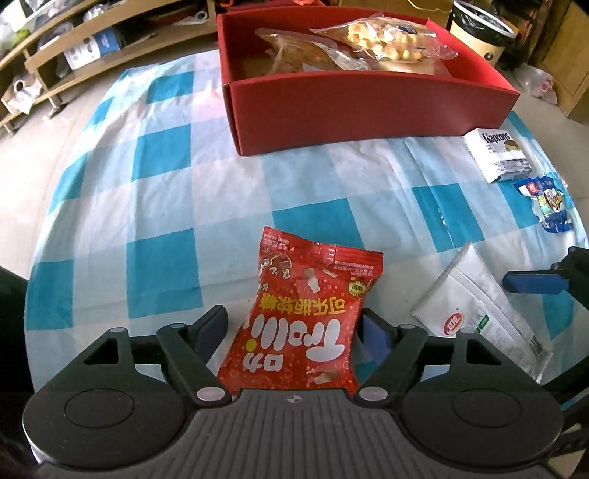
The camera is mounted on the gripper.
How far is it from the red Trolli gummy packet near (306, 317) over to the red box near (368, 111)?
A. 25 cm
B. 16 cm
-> B
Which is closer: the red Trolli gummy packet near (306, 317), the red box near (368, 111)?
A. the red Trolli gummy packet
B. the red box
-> A
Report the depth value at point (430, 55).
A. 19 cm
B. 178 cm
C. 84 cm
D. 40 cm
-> A
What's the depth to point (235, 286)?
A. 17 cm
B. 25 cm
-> A
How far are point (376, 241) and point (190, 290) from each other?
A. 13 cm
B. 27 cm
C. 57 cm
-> A
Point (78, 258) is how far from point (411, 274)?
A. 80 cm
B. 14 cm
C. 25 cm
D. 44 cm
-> C
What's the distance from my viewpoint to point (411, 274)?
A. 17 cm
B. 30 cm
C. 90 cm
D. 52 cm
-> A
